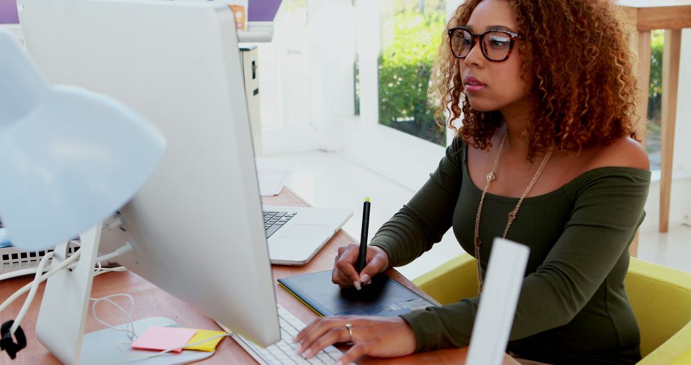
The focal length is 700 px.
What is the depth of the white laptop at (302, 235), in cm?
144.5
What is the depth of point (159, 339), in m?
1.00
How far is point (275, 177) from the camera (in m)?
1.88
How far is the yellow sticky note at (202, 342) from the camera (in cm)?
99.3
